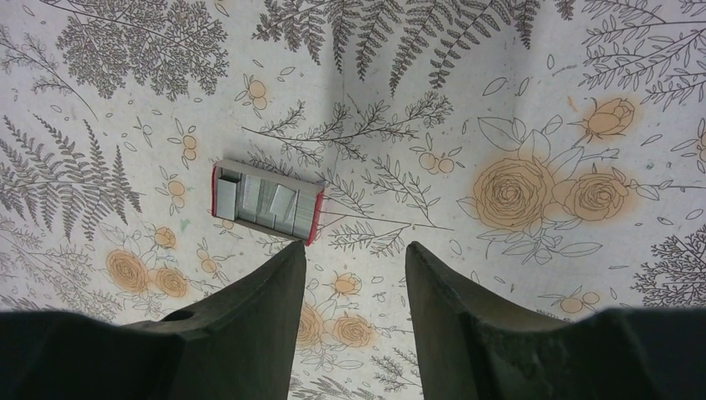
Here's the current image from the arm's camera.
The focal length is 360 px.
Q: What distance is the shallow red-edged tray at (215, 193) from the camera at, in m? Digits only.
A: 0.224
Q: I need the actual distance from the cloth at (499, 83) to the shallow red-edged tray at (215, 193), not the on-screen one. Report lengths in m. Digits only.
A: 0.174
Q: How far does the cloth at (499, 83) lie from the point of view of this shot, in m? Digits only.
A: 0.176
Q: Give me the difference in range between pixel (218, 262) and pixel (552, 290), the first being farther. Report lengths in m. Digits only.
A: 0.053
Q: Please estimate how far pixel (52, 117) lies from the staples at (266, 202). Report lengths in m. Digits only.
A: 0.170
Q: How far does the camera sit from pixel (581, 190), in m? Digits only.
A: 0.185
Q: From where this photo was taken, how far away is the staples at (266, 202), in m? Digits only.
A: 0.222
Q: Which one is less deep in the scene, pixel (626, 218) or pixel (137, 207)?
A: pixel (626, 218)
